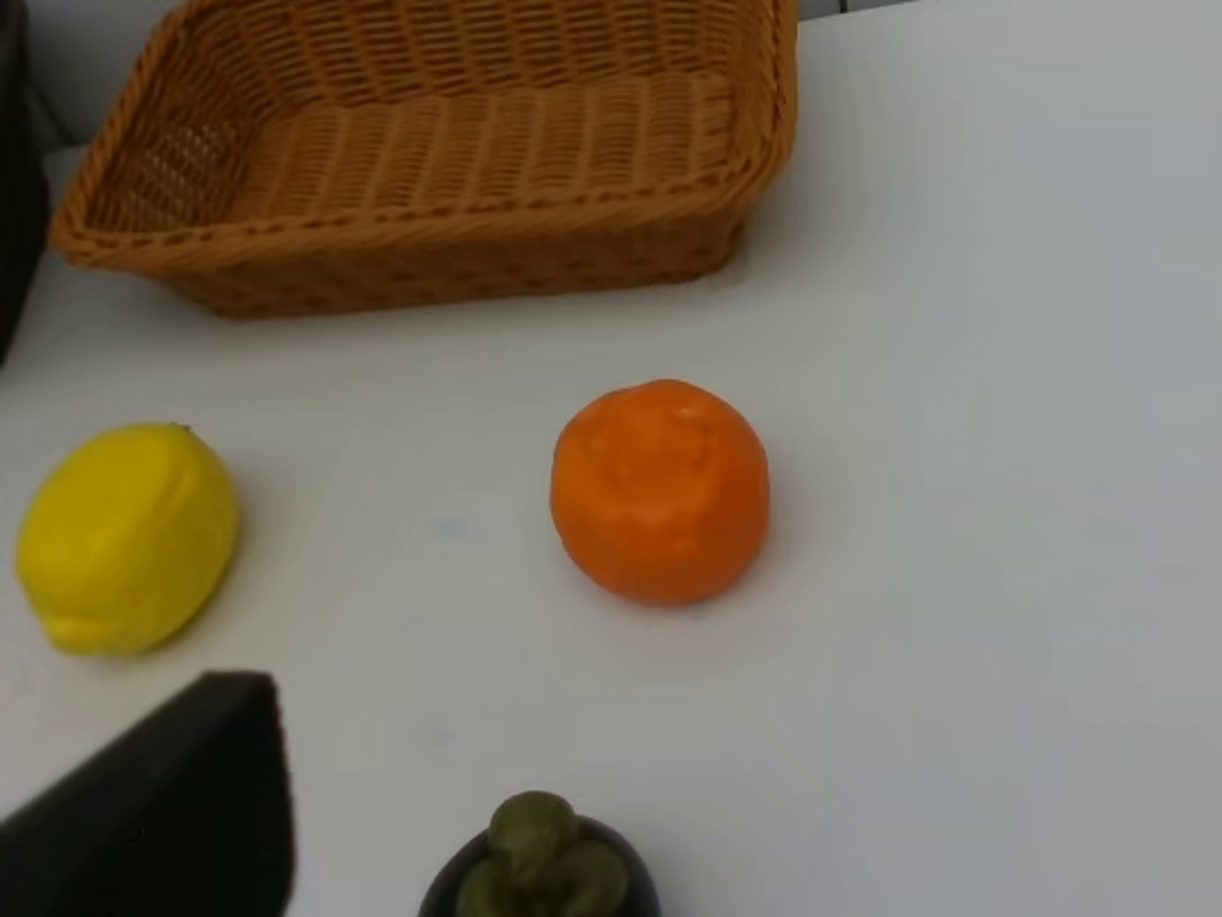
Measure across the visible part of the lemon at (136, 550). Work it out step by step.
Real span ≈ 6.5 cm
Edges: (56, 470), (197, 610)
Span in the image = √((197 - 56)² + (610 - 470)²) = 199 px
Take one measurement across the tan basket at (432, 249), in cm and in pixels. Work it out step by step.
Real span ≈ 29.0 cm
Edges: (74, 173), (795, 93)
Span in the image = √((795 - 74)² + (173 - 93)²) = 725 px
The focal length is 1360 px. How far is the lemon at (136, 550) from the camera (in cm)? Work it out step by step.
Depth = focal length × real span / span in the image = 1360 × 6.5 / 199 = 44.4 cm
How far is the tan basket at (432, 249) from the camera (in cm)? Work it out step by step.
Depth = focal length × real span / span in the image = 1360 × 29.0 / 725 = 54.4 cm
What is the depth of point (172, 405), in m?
0.545
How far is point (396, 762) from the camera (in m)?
0.426
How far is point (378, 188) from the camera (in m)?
0.629
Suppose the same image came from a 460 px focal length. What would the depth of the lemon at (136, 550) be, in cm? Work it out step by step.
Depth = focal length × real span / span in the image = 460 × 6.5 / 199 = 15.0 cm
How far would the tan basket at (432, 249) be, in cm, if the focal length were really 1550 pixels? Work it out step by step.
Depth = focal length × real span / span in the image = 1550 × 29.0 / 725 = 62.0 cm
